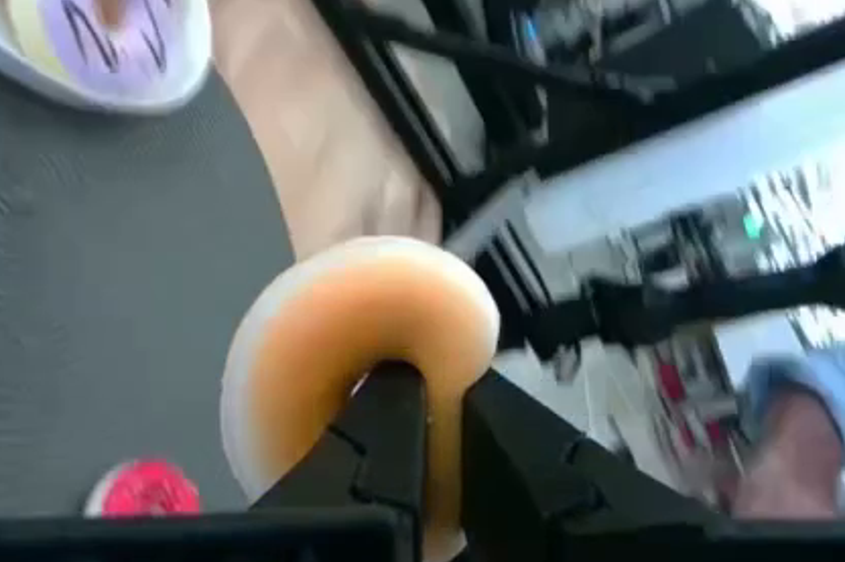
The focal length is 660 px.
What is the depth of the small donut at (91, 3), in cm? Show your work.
True size ~ 7.5 cm
Edges: (7, 3), (171, 3)
Size in pixels = 171 - 7 = 164 px
Distance from the camera = focal length * true size / size in pixels = 660 * 7.5 / 164 = 30.2 cm
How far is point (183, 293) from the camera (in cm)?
32.8
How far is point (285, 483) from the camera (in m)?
0.063
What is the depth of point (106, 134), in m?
0.320
